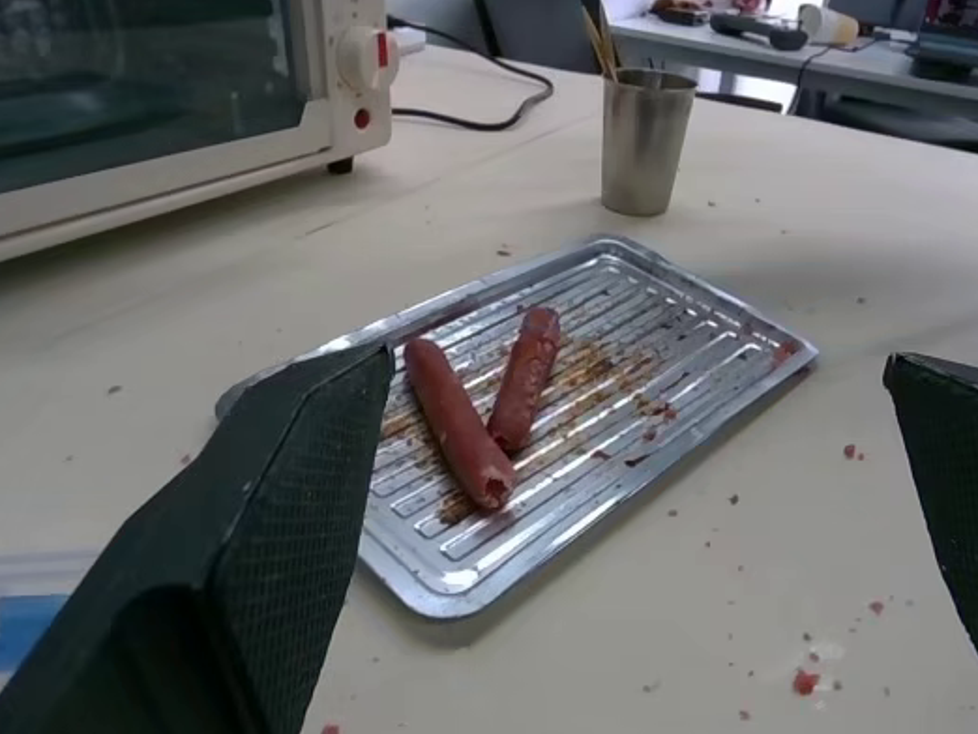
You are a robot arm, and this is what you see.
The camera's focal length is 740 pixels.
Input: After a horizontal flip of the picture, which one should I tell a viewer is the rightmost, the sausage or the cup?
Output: The sausage.
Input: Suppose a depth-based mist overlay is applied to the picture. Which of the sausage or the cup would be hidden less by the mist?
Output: The sausage.
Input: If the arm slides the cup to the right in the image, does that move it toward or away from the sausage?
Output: Away from.
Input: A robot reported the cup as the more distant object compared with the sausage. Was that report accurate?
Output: Yes.
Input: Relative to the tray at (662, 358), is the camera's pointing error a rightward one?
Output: No.
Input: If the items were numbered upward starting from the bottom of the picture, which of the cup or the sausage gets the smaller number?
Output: The sausage.
